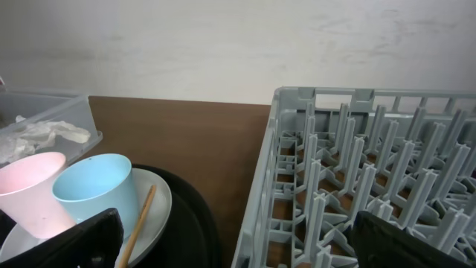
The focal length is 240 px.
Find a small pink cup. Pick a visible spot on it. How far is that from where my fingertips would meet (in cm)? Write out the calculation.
Where the fingertips would meet: at (235, 222), depth ≈ 9.5 cm
Small pink cup: at (30, 205), depth ≈ 24.9 cm
Forward = object depth - fingertip depth = 24.9 - 9.5 = 15.4 cm
Right of the fingertips ≈ -21.3 cm
Down from the fingertips ≈ 4.0 cm
Total distance = √(forward² + right² + down²) = √(15.4² + (-21.3)² + 4.0²) = 26.6 cm
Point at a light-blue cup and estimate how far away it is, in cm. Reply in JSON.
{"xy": [93, 186], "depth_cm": 27.9}
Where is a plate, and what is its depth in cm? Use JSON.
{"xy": [20, 242], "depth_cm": 27.4}
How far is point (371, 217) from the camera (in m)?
0.084
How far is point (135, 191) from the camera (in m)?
0.273
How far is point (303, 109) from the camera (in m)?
0.439
